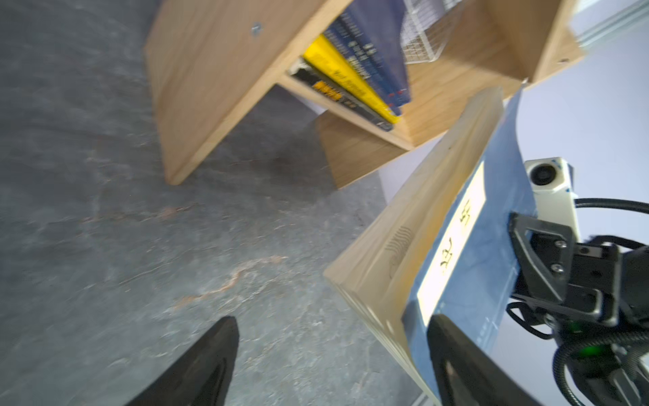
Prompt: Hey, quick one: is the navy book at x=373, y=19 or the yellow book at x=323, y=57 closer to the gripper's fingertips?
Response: The yellow book

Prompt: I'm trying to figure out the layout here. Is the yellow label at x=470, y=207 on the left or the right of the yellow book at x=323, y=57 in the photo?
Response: Right

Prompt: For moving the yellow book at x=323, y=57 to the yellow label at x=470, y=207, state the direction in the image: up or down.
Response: Down

